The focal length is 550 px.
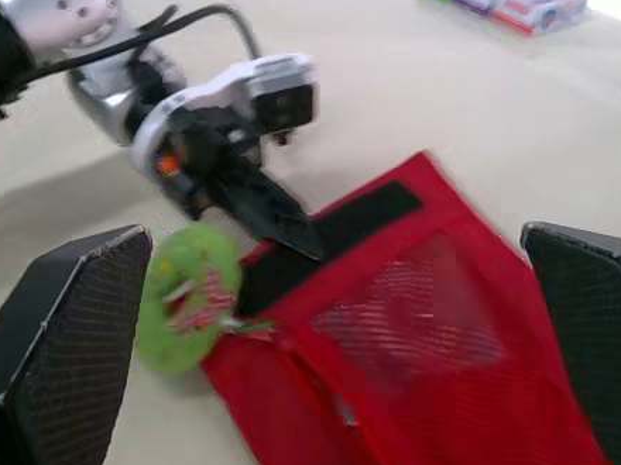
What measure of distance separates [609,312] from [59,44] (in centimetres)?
31.9

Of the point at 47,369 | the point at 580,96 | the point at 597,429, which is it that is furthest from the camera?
the point at 580,96

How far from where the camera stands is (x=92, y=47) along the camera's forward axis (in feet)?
1.044

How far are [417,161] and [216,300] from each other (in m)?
0.176

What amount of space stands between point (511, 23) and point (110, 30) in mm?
468

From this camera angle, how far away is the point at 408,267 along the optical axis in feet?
1.024

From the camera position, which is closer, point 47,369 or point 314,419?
point 47,369

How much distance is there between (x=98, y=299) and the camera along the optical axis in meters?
0.075

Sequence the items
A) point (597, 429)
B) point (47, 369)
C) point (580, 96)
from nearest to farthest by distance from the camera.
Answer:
point (47, 369), point (597, 429), point (580, 96)

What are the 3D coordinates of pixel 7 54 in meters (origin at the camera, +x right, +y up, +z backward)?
(-0.169, 0.100, -0.290)

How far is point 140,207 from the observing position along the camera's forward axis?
0.367m

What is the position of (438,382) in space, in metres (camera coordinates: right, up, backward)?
(0.062, -0.073, -0.272)

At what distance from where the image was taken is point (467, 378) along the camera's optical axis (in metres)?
0.275

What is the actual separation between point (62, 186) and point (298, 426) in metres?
0.241

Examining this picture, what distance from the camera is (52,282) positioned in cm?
6.9

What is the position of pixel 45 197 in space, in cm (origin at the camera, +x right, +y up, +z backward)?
(-18.4, 2.4, -36.7)

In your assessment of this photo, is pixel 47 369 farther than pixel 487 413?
No

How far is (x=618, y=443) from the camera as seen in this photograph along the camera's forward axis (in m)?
0.078

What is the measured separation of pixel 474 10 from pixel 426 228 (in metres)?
0.424

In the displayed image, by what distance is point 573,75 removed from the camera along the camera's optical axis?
0.561 m

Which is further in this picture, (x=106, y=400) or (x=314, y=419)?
(x=314, y=419)

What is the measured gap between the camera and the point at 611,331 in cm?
7.9

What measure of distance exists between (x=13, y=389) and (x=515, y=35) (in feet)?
2.176
